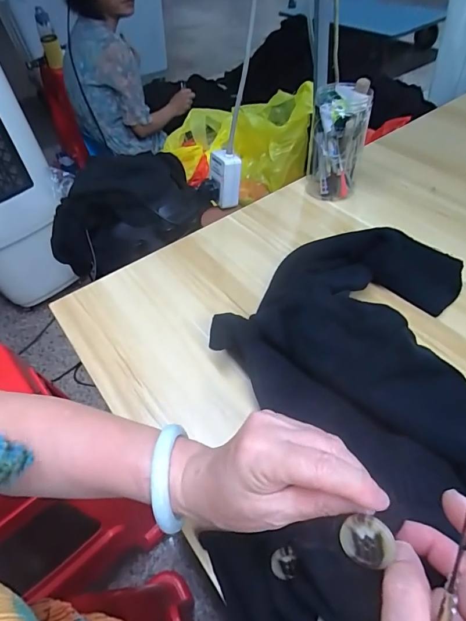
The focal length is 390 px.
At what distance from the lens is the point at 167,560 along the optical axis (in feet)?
3.077

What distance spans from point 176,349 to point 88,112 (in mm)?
1268

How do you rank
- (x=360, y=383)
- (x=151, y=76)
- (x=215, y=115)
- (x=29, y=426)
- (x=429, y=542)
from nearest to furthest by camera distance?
(x=429, y=542), (x=29, y=426), (x=360, y=383), (x=215, y=115), (x=151, y=76)

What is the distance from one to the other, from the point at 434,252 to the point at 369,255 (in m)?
0.085

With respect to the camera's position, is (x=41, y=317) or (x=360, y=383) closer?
(x=360, y=383)

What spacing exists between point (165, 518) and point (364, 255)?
37.8cm

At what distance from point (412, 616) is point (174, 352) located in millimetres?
339

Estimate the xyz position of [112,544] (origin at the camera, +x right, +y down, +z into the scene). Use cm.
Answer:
(-26.0, 50.5, 83.3)

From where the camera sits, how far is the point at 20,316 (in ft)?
4.825

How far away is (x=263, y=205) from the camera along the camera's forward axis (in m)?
0.646

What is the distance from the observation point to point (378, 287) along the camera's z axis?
0.489 m

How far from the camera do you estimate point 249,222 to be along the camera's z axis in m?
0.619

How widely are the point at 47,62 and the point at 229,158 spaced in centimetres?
163.8

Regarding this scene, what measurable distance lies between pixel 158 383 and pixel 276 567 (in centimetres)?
22.5

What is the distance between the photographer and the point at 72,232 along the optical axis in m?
0.862

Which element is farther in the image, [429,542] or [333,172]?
[333,172]

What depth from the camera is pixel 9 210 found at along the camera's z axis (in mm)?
1141

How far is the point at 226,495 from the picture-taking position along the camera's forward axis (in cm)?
21.5

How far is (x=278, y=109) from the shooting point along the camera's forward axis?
860 millimetres

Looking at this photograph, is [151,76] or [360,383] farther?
[151,76]

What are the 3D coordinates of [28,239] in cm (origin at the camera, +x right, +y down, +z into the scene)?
(-63.7, -22.1, 120.0)

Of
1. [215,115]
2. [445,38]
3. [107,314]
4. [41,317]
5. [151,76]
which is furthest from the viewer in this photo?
[151,76]

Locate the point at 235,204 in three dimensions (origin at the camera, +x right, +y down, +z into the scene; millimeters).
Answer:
(5, -196, 708)
